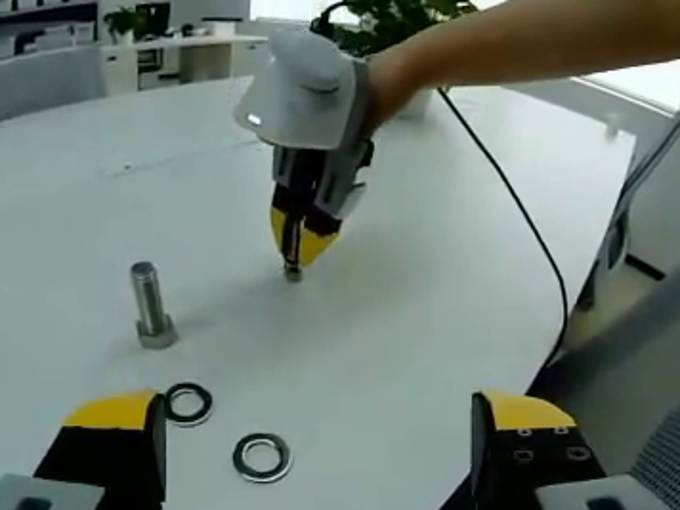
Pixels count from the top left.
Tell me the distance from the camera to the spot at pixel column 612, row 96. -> 72.9 inches
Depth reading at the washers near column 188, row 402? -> 9.8 inches
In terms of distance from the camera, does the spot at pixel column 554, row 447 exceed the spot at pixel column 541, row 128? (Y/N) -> N
